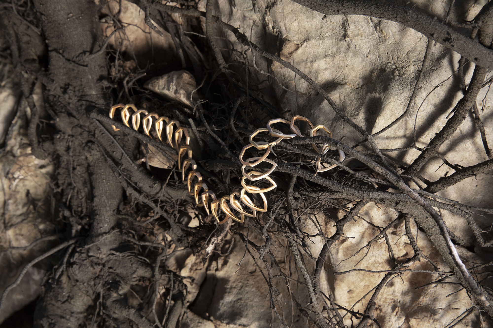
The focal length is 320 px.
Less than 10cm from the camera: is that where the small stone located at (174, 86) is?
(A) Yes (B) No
(B) No
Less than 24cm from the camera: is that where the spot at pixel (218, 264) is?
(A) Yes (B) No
(B) No
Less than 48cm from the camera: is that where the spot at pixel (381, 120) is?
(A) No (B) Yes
(B) Yes
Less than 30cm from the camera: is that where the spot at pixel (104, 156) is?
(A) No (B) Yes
(A) No
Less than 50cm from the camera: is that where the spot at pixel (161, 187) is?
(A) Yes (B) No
(A) Yes
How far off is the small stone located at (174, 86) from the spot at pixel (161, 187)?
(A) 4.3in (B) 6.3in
(A) 4.3in
